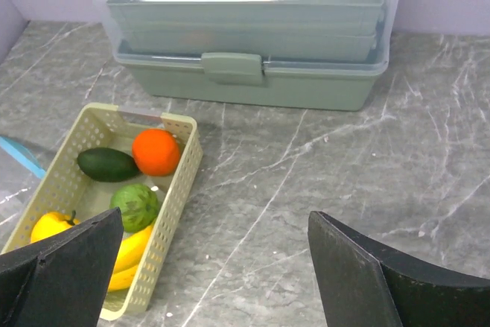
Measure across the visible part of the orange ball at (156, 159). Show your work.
Actual span ~ 7.3 cm
Endpoints: (156, 129), (156, 176)
Span in the image = 176 - 129 = 47 px
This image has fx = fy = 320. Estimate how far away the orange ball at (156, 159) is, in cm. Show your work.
Depth = focal length * actual span / span in the image = 320 * 7.3 / 47 = 49.7 cm
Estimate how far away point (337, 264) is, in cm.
11.0
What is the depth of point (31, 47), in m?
0.77
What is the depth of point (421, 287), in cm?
6.3
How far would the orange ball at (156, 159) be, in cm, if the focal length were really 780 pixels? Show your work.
Depth = focal length * actual span / span in the image = 780 * 7.3 / 47 = 121.1 cm
